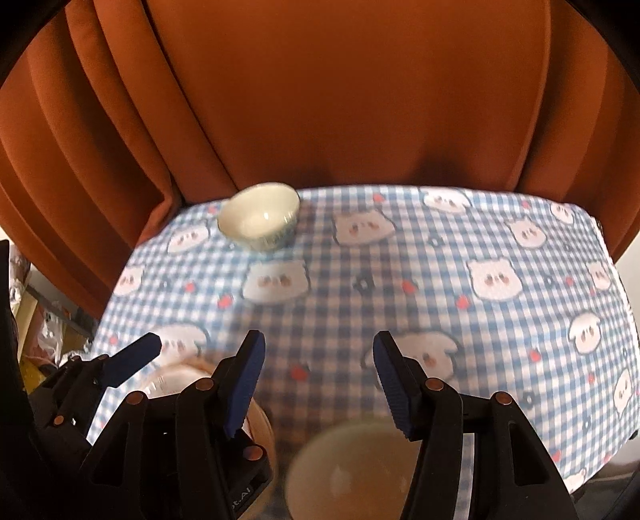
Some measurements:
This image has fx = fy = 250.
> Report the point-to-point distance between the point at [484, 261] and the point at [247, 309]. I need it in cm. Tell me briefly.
My estimate is 37 cm.
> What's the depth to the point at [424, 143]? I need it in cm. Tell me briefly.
The point at [424, 143] sits about 36 cm away.
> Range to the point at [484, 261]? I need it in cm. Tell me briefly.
33 cm from the camera.
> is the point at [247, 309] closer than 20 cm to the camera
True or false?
false
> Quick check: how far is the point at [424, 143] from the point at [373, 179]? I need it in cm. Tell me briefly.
Best guess: 12 cm.
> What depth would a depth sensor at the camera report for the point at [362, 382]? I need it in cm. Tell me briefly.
I'd say 26 cm.
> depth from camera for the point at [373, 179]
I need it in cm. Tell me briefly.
It's roughly 44 cm from the lens.
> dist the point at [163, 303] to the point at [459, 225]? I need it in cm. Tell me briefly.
It comes to 53 cm.
